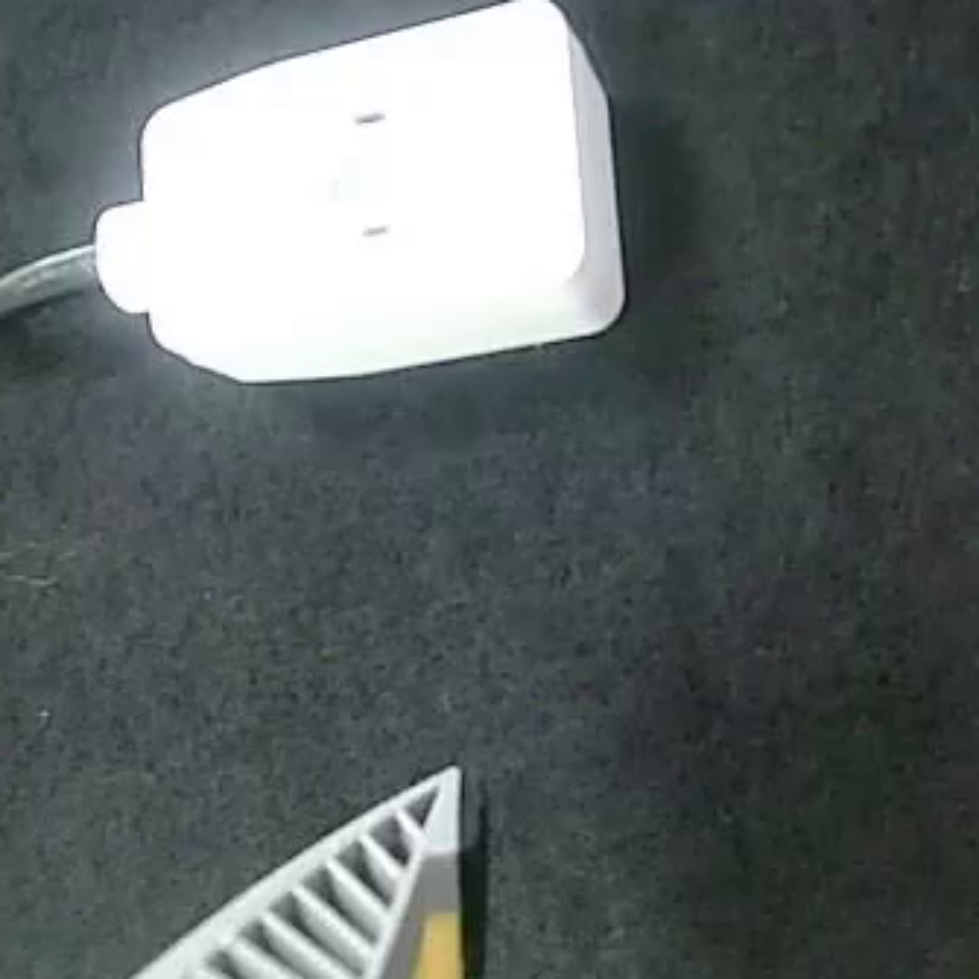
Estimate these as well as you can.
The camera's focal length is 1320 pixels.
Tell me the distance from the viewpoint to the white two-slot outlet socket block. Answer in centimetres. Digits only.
11.7
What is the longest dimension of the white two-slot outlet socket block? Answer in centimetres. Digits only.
5.1
